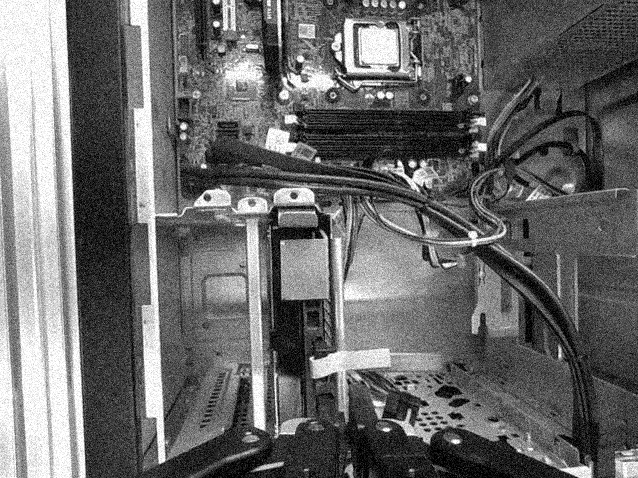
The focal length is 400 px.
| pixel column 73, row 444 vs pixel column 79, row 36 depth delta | 17.0 cm |
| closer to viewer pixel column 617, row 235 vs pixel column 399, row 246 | Pixel column 617, row 235 |
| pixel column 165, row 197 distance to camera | 26.5 cm |
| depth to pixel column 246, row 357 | 32.1 cm |
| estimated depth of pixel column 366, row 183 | 25.0 cm |
